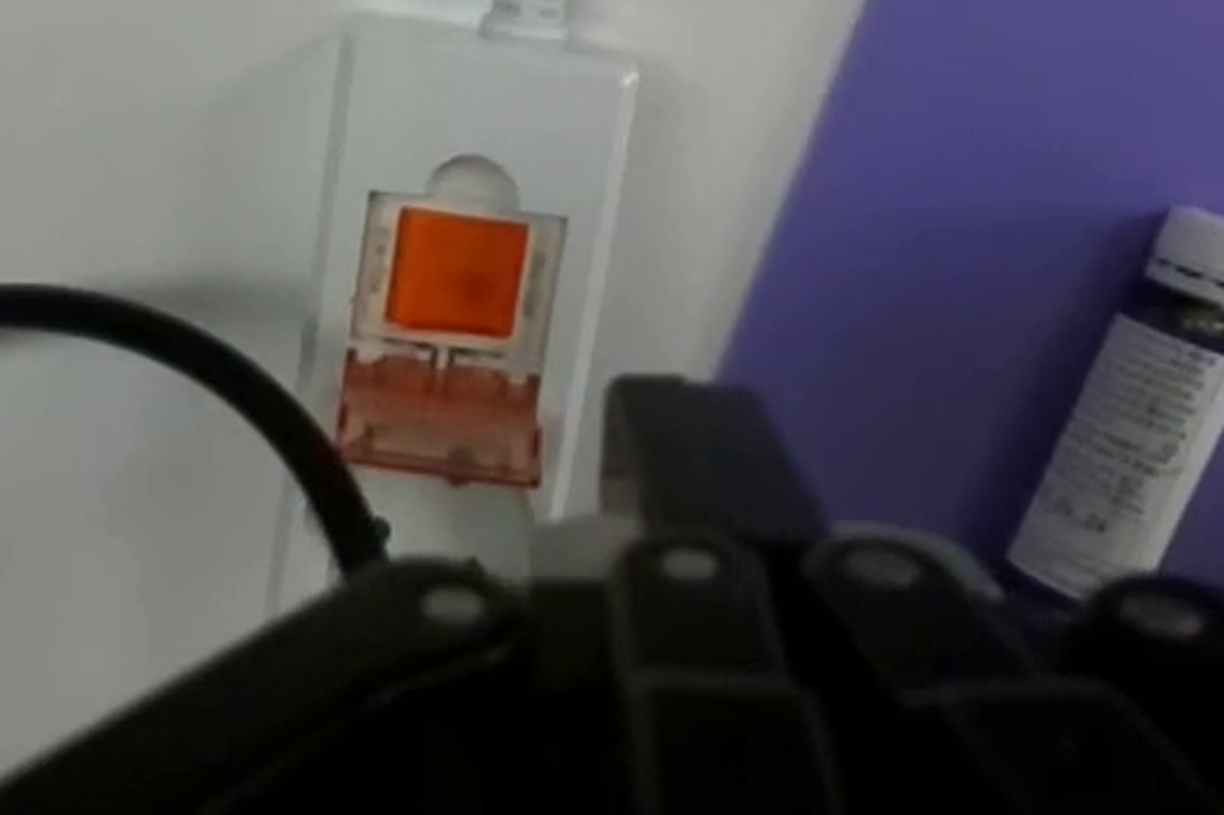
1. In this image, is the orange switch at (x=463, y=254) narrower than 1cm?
no
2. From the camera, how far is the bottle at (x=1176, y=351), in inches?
Somewhere near 11.8in.
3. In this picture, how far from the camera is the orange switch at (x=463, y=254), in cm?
Depth: 28.2cm.
